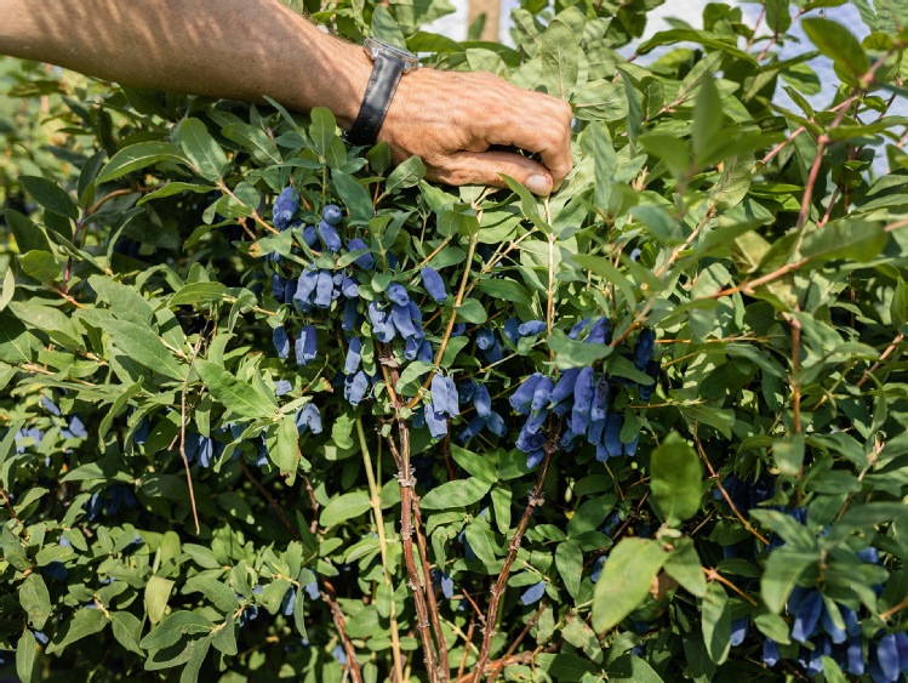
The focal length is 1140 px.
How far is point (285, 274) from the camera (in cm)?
66.3
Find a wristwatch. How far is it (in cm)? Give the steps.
Position in the image: (380, 89)
Endpoints: (359, 144), (394, 46)
Apparent span = sqrt((394 - 359)^2 + (144 - 46)^2) = 104 px
Actual span: about 6.2 cm
Depth = focal length * actual span / apparent span = 1140 * 6.2 / 104 = 68.0 cm
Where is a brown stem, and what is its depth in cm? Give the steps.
Position in the image: (723, 488)
Endpoints: (694, 423), (765, 545)
Apparent span = sqrt((765 - 694)^2 + (545 - 423)^2) = 141 px
Actual span: about 7.7 cm
Depth = focal length * actual span / apparent span = 1140 * 7.7 / 141 = 62.3 cm
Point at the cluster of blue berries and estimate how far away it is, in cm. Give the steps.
Position in the image: (577, 402)
Endpoints: (527, 466), (647, 329)
Apparent span = sqrt((647 - 527)^2 + (466 - 329)^2) = 182 px
Actual span: about 9.4 cm
Depth = focal length * actual span / apparent span = 1140 * 9.4 / 182 = 58.9 cm
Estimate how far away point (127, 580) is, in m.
0.728
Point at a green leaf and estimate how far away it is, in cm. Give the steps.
Position in the image: (626, 580)
Endpoints: (595, 630), (650, 539)
Apparent span = sqrt((650 - 595)^2 + (630 - 539)^2) = 106 px
Actual span: about 4.8 cm
Depth = focal length * actual span / apparent span = 1140 * 4.8 / 106 = 51.6 cm
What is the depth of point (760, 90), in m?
0.822
